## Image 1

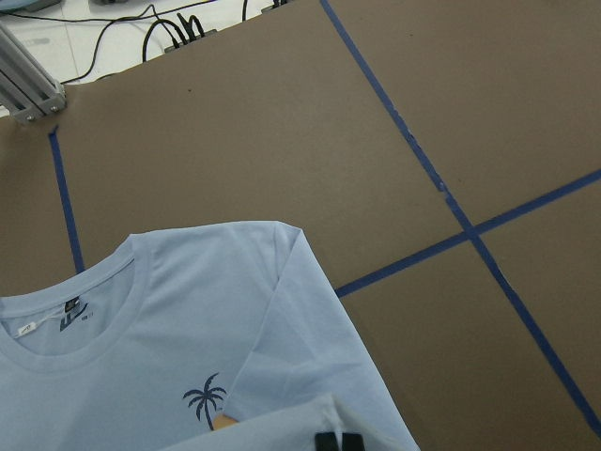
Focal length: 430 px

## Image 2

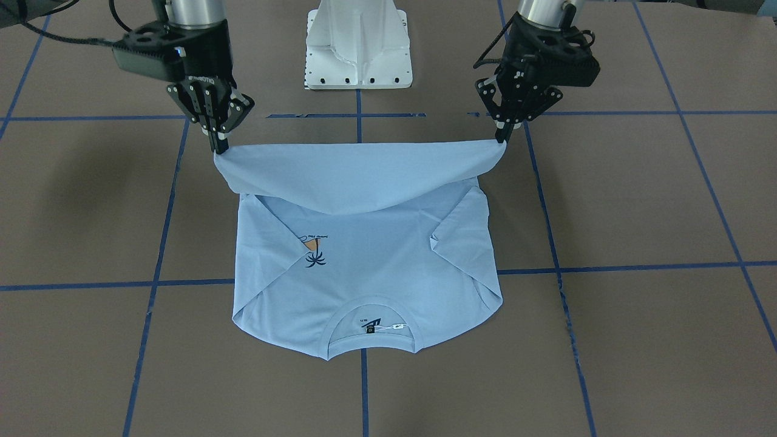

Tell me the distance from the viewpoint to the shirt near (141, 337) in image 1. About 43.9 cm
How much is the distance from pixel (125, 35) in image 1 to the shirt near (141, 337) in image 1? About 58.2 cm
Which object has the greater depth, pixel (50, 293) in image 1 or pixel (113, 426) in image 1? Pixel (50, 293) in image 1
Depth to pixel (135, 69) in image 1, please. About 59.0 cm
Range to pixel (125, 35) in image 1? About 77.3 cm
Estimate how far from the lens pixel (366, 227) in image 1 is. About 45.9 cm
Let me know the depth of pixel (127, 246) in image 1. About 48.3 cm
